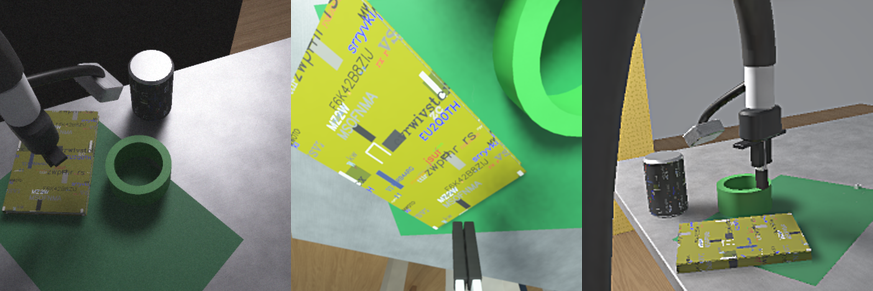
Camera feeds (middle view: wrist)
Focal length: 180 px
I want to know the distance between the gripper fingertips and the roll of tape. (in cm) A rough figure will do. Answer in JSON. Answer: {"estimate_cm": 10}
